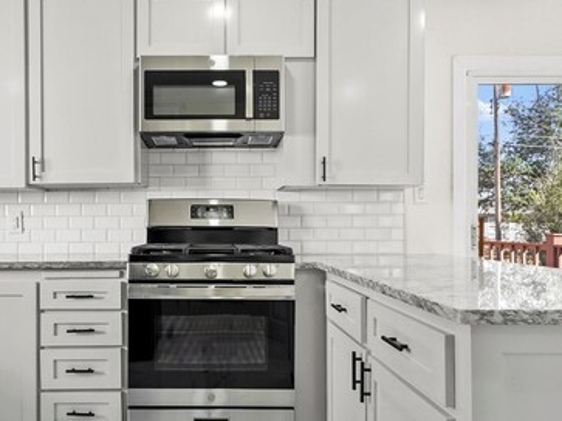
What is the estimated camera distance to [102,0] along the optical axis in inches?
112

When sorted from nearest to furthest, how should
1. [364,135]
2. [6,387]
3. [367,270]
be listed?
[367,270] < [6,387] < [364,135]

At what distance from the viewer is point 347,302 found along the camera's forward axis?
6.85ft

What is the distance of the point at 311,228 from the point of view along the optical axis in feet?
10.6

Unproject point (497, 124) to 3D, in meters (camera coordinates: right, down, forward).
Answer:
(1.27, -0.51, 3.57)

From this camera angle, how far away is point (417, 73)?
3.00m

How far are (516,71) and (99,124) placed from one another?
2.40 m

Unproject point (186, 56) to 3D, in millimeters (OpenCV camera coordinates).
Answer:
(-471, -759, 2801)

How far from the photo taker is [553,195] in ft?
11.8

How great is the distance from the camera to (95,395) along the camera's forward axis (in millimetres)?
2522

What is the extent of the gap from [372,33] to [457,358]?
2192 millimetres

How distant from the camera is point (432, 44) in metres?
3.47

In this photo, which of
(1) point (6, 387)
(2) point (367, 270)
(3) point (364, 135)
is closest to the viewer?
(2) point (367, 270)

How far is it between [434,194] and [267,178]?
3.27 feet

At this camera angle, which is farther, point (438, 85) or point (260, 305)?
point (438, 85)

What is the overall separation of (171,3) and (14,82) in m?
0.89

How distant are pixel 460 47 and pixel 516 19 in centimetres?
36

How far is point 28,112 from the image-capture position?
278 cm

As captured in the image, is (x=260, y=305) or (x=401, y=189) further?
(x=401, y=189)

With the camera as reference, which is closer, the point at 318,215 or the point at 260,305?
the point at 260,305

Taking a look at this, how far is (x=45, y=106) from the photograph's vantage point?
278 centimetres

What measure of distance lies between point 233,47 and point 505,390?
224 cm

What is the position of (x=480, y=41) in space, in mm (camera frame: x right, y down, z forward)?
(1149, -983, 3508)
